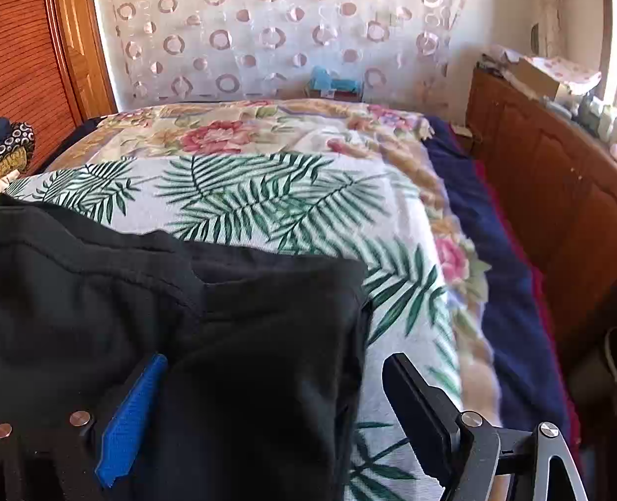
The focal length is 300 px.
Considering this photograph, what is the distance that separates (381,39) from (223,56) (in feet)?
3.10

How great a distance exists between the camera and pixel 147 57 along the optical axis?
5.108ft

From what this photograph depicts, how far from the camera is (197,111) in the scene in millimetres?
1175

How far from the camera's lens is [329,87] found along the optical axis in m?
1.59

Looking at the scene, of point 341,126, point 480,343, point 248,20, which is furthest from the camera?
point 248,20

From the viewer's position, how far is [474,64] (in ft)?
4.67

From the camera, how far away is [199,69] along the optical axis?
164.6cm

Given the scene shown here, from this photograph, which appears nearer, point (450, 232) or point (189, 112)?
point (450, 232)

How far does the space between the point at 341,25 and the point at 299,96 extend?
54.6 cm

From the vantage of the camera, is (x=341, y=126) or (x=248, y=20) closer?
(x=341, y=126)

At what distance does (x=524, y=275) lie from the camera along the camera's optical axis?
24.17 inches

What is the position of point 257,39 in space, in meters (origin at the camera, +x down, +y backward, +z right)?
(-1.264, -1.509, -0.259)

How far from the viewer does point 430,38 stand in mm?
1369

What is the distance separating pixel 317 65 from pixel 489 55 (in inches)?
40.97

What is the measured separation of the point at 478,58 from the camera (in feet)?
4.57

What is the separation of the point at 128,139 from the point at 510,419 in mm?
1414

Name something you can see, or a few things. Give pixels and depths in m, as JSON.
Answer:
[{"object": "curtain", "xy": [278, 17], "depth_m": 1.405}]

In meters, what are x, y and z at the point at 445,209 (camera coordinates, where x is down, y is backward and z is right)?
(-0.115, -0.770, 0.370)
